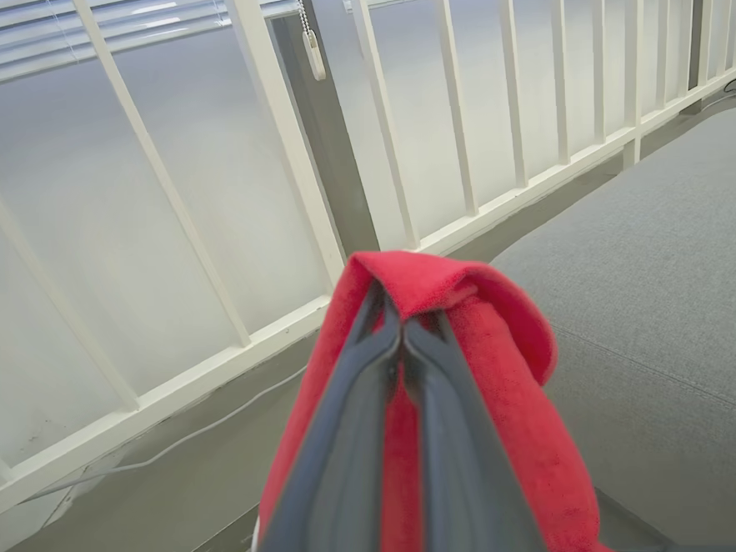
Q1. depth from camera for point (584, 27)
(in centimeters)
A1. 109.0 centimeters

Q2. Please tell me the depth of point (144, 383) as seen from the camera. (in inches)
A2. 35.8 inches

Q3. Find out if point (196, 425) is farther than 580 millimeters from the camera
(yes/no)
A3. yes

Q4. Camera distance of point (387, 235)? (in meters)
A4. 1.120 meters

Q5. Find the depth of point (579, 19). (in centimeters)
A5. 107.0 centimeters

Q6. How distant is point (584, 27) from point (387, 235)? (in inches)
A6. 32.4 inches

